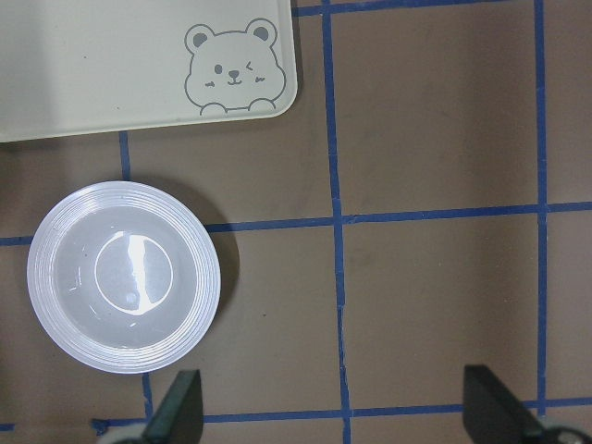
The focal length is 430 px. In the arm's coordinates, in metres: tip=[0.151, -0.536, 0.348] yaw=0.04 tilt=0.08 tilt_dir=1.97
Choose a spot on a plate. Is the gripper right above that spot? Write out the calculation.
Plate: at (124, 268)
Where the gripper would land: (317, 259)
Offset right in the picture ~ -0.231 m
Offset up in the picture ~ -0.005 m
Picture right, in the arm's axes = (cos(yaw), sin(yaw)) = (cos(0.04), sin(0.04)) = (0.999, 0.040)
Picture up, in the arm's axes = (-sin(yaw), cos(yaw)) = (-0.040, 0.999)
Move = offset right * picture right + offset up * picture up = -0.231 * (0.999, 0.040) + (-0.005) * (-0.040, 0.999) = (-0.231, -0.014) m
Target = tip + move = (0.151, -0.536) + (-0.231, -0.014) = (-0.080, -0.550) m
Length of the move = sqrt((-0.231)**2 + (-0.014)**2) = 0.231 m
Lined up (within 0.02 m)? 0.231 >= 0.02, so no
